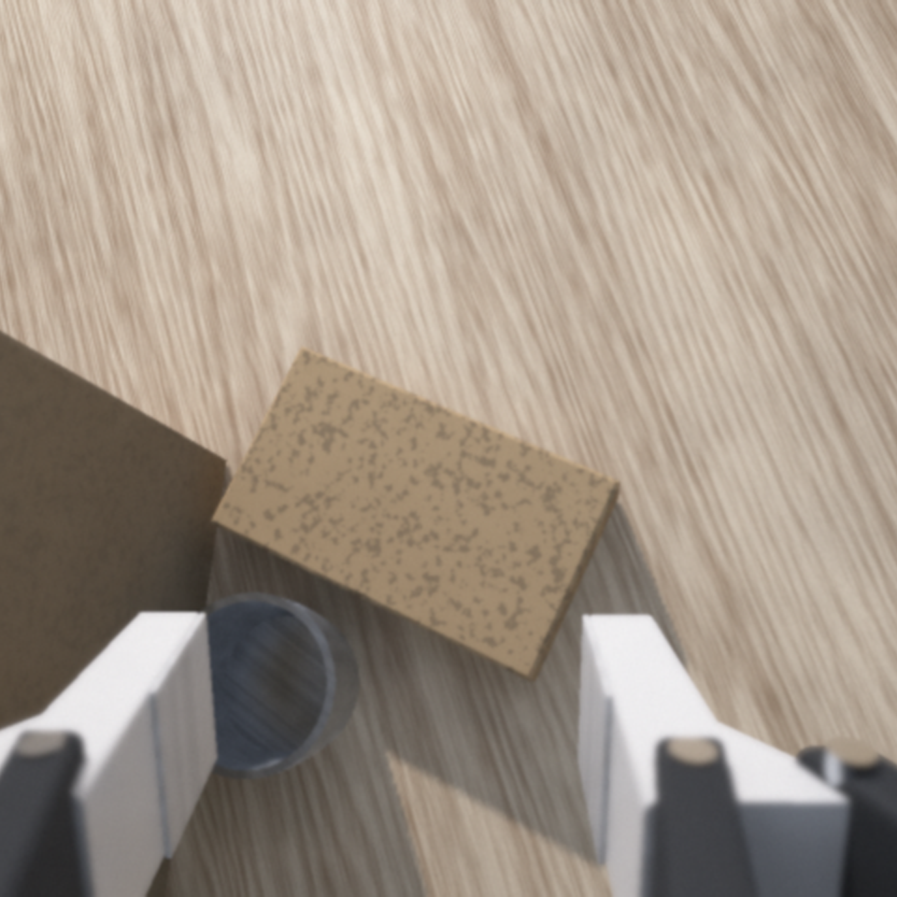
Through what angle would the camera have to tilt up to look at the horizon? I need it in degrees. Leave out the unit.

74

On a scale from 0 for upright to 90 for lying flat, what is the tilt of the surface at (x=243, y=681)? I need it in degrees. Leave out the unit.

90

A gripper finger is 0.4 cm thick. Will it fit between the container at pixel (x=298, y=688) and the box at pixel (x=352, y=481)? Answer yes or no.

Yes.

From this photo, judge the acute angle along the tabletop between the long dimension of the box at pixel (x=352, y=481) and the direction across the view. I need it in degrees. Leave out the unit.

26

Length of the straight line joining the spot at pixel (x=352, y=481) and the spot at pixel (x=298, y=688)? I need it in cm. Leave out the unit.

4.6

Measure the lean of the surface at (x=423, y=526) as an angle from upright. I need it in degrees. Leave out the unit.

90

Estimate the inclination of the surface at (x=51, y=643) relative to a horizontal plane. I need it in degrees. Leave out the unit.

90

